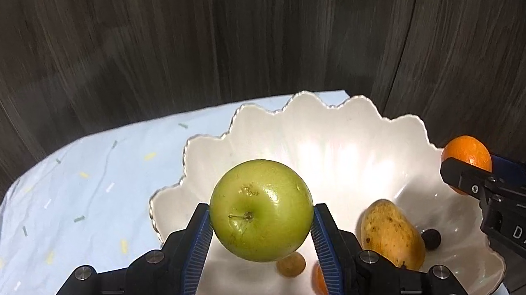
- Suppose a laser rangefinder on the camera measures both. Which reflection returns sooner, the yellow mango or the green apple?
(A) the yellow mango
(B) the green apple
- B
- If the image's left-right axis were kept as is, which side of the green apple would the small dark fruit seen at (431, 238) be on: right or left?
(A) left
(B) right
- B
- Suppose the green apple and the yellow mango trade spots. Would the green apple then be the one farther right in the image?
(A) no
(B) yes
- B
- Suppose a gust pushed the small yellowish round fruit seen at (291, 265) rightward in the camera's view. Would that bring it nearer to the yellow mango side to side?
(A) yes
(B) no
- A
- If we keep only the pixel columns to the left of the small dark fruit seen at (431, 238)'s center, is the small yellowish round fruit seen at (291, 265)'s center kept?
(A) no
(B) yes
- B
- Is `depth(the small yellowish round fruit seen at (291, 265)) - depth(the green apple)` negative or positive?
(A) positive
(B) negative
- A
